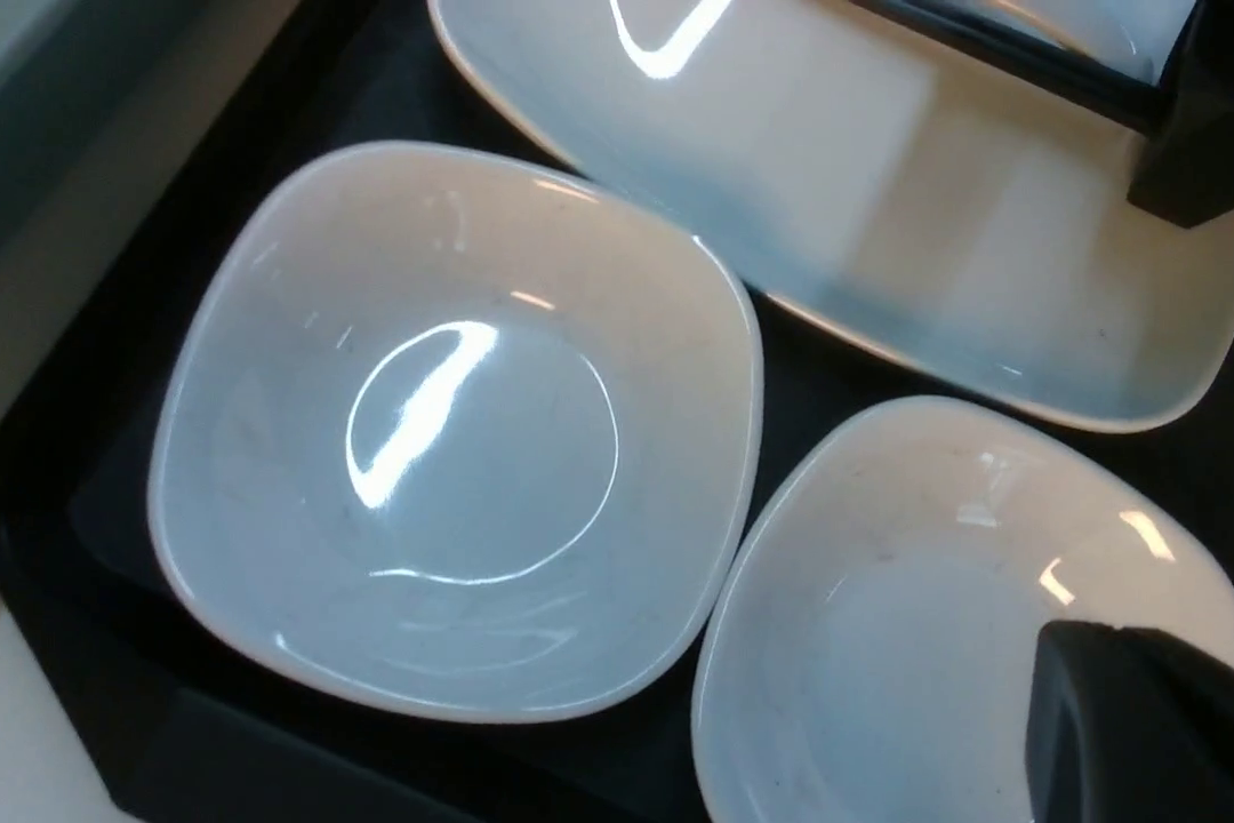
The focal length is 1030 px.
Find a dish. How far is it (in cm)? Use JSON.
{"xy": [459, 430], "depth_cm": 24.5}
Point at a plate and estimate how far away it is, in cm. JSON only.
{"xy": [900, 190], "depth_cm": 28.7}
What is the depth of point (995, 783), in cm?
25.0
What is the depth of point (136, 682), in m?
0.21
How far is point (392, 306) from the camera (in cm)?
24.7
